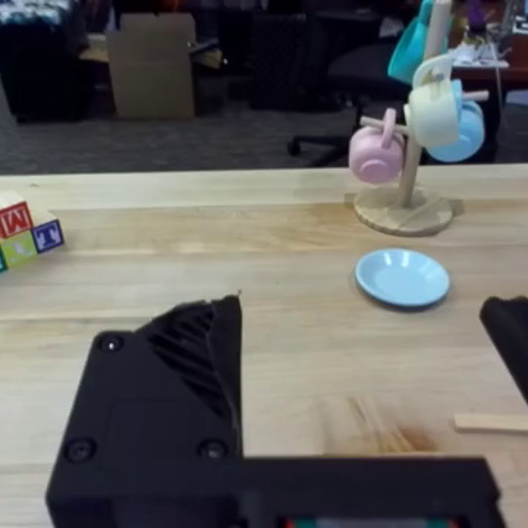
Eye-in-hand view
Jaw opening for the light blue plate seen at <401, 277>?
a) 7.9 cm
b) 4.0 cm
a

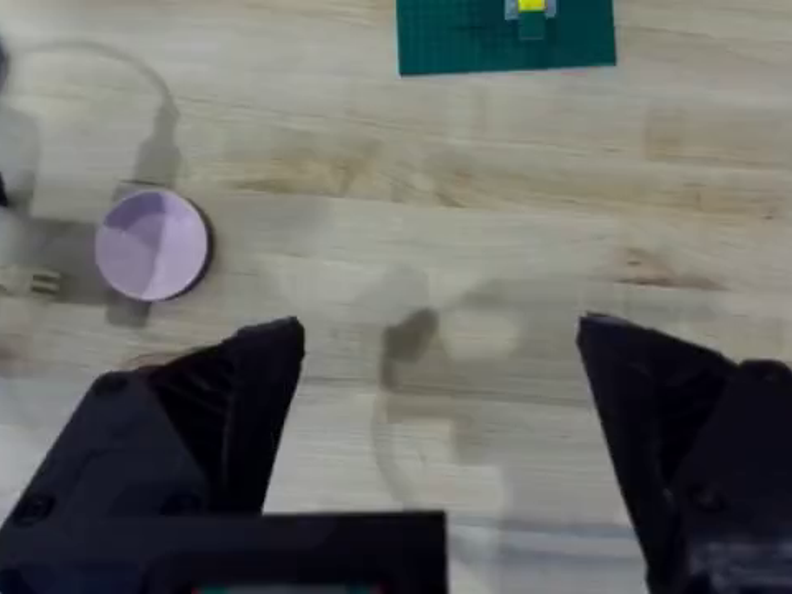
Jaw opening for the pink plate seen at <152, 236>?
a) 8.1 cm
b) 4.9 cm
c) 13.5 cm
a

